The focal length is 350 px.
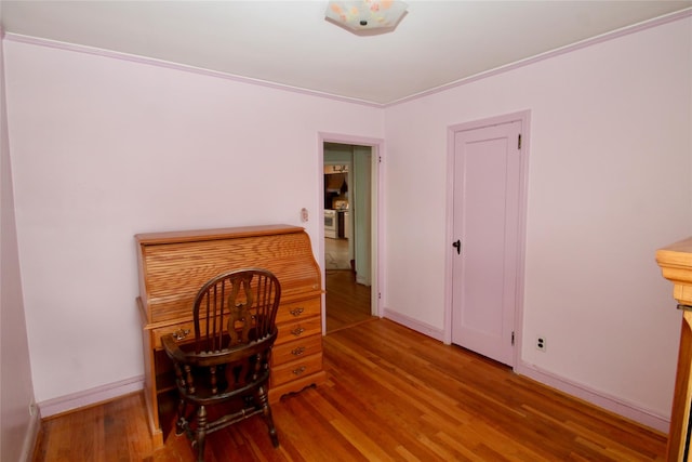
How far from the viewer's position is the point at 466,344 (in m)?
3.16

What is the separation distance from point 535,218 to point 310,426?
212 cm

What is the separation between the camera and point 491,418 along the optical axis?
7.24 feet

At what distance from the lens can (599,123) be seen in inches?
87.0

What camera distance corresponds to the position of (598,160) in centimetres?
223

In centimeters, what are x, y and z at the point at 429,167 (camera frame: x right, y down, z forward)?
(80, -61, 332)

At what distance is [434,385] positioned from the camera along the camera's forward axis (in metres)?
2.58

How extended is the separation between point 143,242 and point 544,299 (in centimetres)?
274

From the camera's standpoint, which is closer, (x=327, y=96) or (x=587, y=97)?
(x=587, y=97)

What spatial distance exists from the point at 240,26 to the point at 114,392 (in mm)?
2574

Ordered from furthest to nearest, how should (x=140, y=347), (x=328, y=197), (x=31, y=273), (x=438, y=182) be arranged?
(x=328, y=197) → (x=438, y=182) → (x=140, y=347) → (x=31, y=273)

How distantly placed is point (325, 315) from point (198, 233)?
1.94m

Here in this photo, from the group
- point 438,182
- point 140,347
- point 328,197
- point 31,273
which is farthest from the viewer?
point 328,197

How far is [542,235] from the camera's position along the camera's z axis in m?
2.54

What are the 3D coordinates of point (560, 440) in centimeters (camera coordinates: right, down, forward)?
(124, 121, 200)

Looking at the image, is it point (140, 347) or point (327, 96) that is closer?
point (140, 347)

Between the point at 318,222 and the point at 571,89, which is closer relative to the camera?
the point at 571,89

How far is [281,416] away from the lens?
7.41 feet

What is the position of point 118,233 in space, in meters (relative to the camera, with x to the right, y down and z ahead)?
(-1.57, 0.01, 2.39)

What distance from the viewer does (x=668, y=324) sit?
6.57ft

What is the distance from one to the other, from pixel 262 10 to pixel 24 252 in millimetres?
2010

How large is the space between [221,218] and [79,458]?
1.68 meters

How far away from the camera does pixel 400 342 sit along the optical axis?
3.33m
